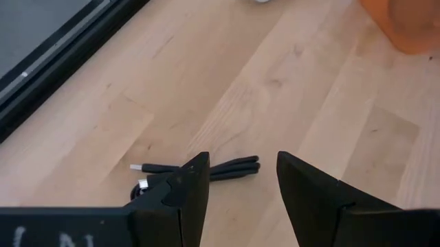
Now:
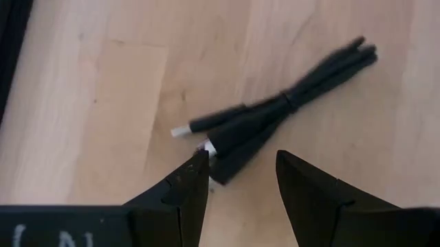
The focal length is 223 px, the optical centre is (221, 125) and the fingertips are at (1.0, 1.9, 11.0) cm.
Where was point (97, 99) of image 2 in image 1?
[98, 126]
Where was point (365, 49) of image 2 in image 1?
[254, 164]
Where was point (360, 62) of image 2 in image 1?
[250, 169]
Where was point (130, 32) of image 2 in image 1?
[139, 95]
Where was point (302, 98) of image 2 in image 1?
[211, 177]
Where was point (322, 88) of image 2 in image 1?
[226, 175]
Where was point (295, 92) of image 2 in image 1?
[210, 172]
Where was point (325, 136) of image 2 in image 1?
[219, 207]
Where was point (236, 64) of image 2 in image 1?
[187, 141]
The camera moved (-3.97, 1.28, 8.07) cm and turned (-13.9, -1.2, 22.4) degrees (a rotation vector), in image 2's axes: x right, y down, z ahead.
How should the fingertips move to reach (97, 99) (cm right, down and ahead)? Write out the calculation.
Same point in image 1: (98, 126)
Lens distortion: small, but there's too little parallax to triangulate reliably
Estimated depth ≈ 15.1 cm
Right of the camera = (x - centre x) * depth / focal length = (97 - 221) * 15.1 / 223 = -8.4 cm
Down from the camera = (y - centre y) * depth / focal length = (99 - 125) * 15.1 / 223 = -1.8 cm
Offset = (right, down, depth) - fingertips = (-8.4, -1.8, 15.1) - (1.0, 1.9, 11.0) = (-9.4, -3.7, 4.1) cm
Would closing now pinch that exact spot? no
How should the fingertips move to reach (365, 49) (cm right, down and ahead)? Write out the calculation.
Same point in image 1: (254, 164)
Lens distortion: small
With the camera's turn undone = (254, 164) rotated by (13.9, 1.2, -22.4) degrees = (260, 95)
Shift in x = 260 - 365 = -105 px
Pixels from centre = 260 - 221 = 39 px
Depth = (focal length * move right - pixels from centre * move ahead) / shift = (223 * (-3.97) - 39 * 8.07) / (-105) = (-885.31 - 314.73) / (-105) = -1200.04 / (-105) = 11.4 cm
Right of the camera = (x - centre x) * depth / focal length = (365 - 221) * 11.4 / 223 = 7.4 cm
Down from the camera = (y - centre y) * depth / focal length = (49 - 125) * 11.4 / 223 = -3.9 cm
Offset = (right, down, depth) - fingertips = (7.4, -3.9, 11.4) - (1.0, 1.9, 11.0) = (6.4, -5.8, 0.4) cm
Would closing now pinch that exact spot? no
